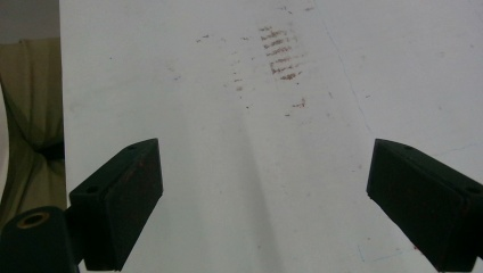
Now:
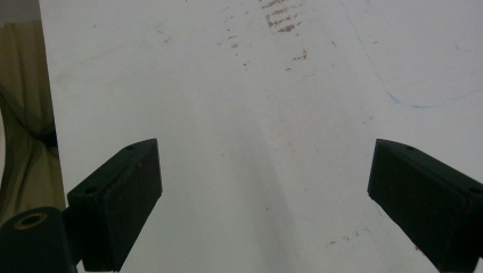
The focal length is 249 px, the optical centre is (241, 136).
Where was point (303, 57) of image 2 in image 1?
[302, 105]
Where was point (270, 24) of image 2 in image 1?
[273, 71]
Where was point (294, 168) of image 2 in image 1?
[286, 210]
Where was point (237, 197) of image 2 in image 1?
[232, 234]
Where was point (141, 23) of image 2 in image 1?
[154, 59]
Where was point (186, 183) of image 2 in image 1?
[185, 217]
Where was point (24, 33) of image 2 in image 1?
[38, 51]
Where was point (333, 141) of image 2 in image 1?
[324, 187]
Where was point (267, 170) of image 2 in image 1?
[261, 209]
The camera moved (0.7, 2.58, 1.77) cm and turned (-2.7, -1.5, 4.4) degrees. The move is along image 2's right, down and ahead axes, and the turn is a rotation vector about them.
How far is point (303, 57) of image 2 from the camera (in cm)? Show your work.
In image 1: (302, 105)
Lens distortion: small
With the camera's turn undone = (302, 105) rotated by (2.7, 1.5, -4.4) degrees = (306, 88)
Shift in y = 88 - 57 = 31 px
Pixels from centre = 88 - 136 = -48 px
Depth = (focal length · move down - pixels from centre · move ahead) / shift = (249 · 2.58 - (-48) · 1.77) / 31 = (642.42 - (-84.96)) / 31 = 727.38 / 31 = 23.5 cm
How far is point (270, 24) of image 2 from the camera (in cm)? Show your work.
In image 1: (273, 71)
Lens distortion: small
With the camera's turn undone = (273, 71) rotated by (2.7, 1.5, -4.4) degrees = (275, 55)
Shift in y = 55 - 24 = 31 px
Pixels from centre = 55 - 136 = -81 px
Depth = (focal length · move down - pixels from centre · move ahead) / shift = (249 · 2.58 - (-81) · 1.77) / 31 = (642.42 - (-143.37)) / 31 = 785.79 / 31 = 25.3 cm
